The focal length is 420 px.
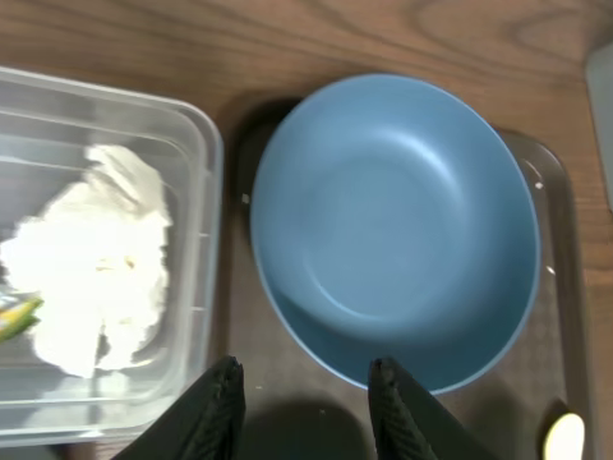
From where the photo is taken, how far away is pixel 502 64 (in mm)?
377

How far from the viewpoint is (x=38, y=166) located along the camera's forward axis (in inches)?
9.49

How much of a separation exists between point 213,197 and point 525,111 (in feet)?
1.073

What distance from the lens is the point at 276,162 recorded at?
9.96 inches

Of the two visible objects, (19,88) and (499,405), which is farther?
(499,405)

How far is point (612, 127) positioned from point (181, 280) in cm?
40.5

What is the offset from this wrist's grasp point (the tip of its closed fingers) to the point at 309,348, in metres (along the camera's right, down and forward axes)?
(0.003, 0.031, 0.134)

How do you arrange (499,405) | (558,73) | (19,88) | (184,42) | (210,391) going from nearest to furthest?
1. (210,391)
2. (19,88)
3. (184,42)
4. (499,405)
5. (558,73)

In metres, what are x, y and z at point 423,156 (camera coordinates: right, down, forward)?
(0.089, -0.056, 0.316)

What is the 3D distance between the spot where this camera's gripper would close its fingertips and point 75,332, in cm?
15.0

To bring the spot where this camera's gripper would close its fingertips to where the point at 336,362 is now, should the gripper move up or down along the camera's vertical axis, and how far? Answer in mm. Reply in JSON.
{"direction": "down", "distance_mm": 43}

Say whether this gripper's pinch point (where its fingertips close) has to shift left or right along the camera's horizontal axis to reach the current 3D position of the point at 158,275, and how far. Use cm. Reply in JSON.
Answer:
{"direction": "left", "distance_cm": 7.5}

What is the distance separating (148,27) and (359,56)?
15.8 centimetres

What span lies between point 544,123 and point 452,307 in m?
0.208

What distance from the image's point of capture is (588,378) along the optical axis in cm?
32.7

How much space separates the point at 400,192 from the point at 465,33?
17.2cm

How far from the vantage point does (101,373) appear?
0.721 ft

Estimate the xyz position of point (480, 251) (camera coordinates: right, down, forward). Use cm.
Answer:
(13.0, 1.6, 30.9)

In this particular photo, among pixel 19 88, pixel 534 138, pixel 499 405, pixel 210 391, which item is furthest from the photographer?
pixel 534 138

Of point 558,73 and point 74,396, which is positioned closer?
point 74,396

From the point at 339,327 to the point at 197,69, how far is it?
0.202 metres

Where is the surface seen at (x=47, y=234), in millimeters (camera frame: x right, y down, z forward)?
(-119, 2, 189)

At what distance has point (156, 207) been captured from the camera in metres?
0.202

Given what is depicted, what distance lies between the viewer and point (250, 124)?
0.290 meters

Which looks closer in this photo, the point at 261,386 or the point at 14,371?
the point at 14,371

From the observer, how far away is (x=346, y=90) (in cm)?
26.5

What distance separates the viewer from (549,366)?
33.4cm
